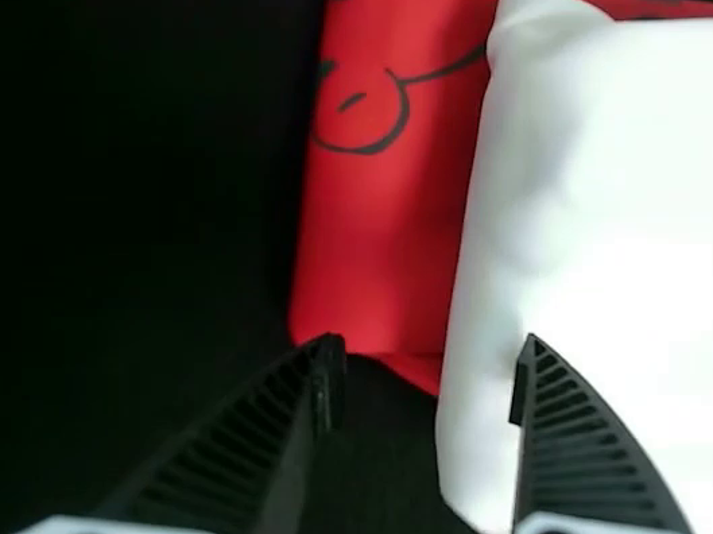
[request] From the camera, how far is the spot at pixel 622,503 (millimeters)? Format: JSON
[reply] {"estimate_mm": 82}
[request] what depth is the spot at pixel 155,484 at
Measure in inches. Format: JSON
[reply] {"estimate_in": 3.5}
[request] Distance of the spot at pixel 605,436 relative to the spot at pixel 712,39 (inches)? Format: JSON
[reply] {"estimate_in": 4.1}
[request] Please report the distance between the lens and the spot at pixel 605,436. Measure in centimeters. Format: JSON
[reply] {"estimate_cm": 9.5}
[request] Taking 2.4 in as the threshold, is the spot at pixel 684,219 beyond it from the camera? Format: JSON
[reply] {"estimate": true}
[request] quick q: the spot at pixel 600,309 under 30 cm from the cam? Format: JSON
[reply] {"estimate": true}
